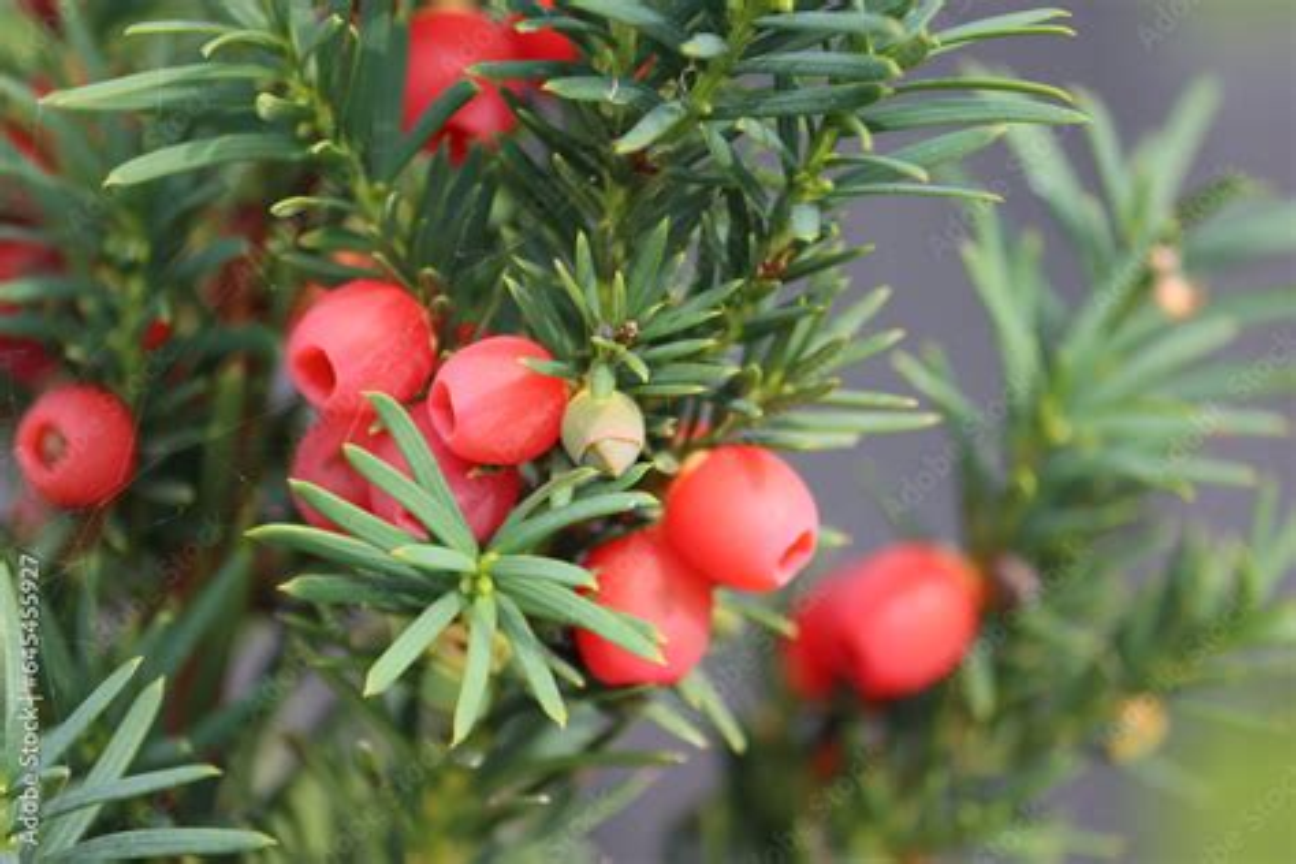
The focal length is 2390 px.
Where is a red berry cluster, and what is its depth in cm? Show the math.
Pixel: (523, 427)
Endpoints: (288, 340), (780, 586)
Size in pixels = sqrt((780 - 288)^2 + (586 - 340)^2) = 550 px
Physical size ≈ 3.8 cm
Distance = focal length * physical size / size in pixels = 2390 * 3.8 / 550 = 16.5 cm
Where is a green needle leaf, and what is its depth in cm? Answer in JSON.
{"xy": [477, 668], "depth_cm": 15.3}
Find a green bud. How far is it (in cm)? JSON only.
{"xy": [602, 430], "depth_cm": 15.6}
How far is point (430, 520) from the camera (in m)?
0.157
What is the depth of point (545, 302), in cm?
16.1
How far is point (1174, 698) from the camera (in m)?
0.233
